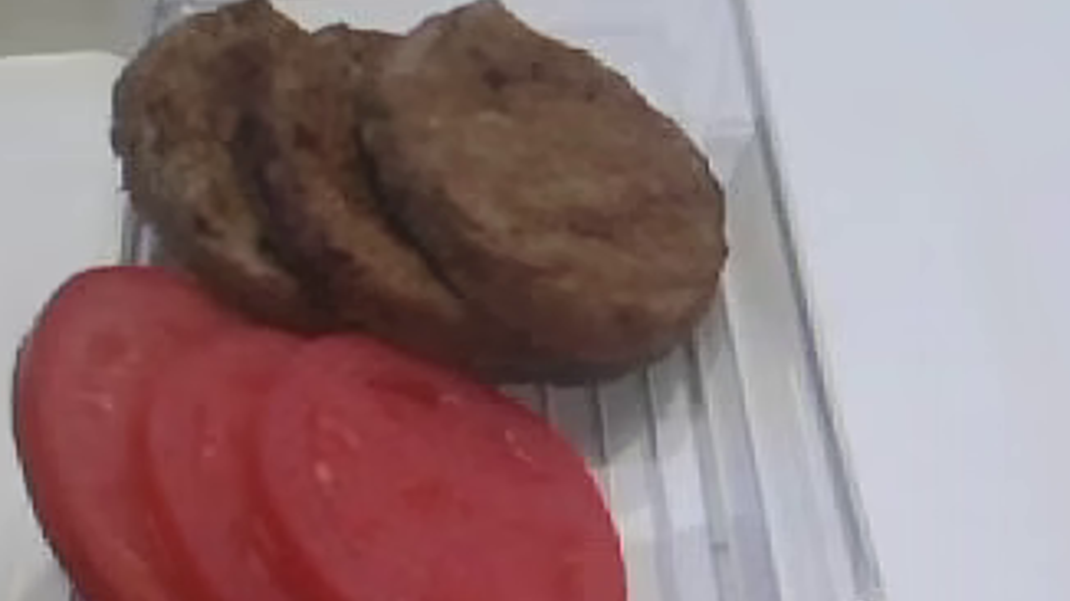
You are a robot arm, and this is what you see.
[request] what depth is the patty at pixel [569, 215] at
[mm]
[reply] 322 mm
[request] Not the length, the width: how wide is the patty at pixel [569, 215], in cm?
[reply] 8.6 cm
